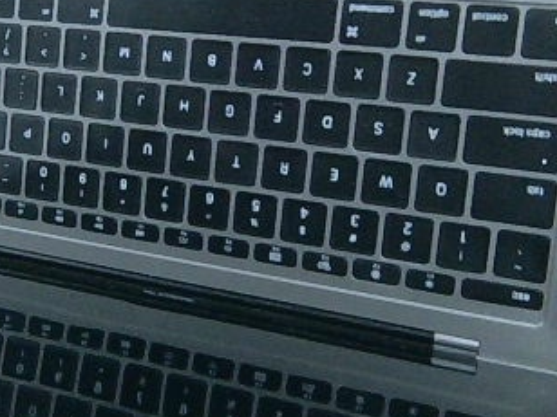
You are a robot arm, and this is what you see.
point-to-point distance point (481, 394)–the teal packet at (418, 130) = not found
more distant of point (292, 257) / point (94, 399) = point (292, 257)
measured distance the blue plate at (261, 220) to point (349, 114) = not in frame
